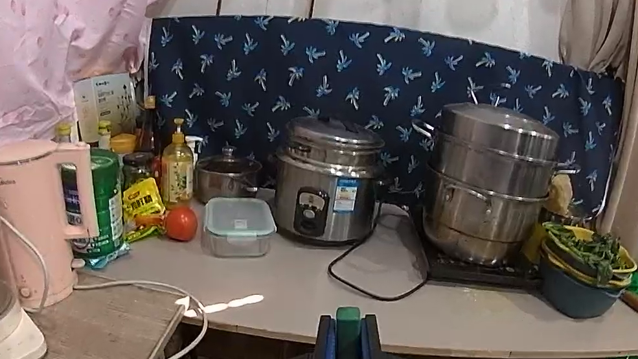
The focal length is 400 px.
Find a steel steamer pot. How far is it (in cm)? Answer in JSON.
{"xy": [492, 162], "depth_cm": 74.6}
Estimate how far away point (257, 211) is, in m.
0.87
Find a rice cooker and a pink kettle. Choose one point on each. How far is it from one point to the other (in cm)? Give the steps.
Rice cooker: at (330, 168), depth ≈ 83.3 cm
Pink kettle: at (24, 172), depth ≈ 41.7 cm
Difference across the image ≈ 41.7 cm
Depth difference = 83.3 − 41.7 = 41.6 cm
Straight-line distance = √(difference across the image² + depth difference²) = √(41.7² + 41.6²) = 58.9 cm
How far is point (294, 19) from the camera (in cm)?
96.2
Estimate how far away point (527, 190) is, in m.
0.76
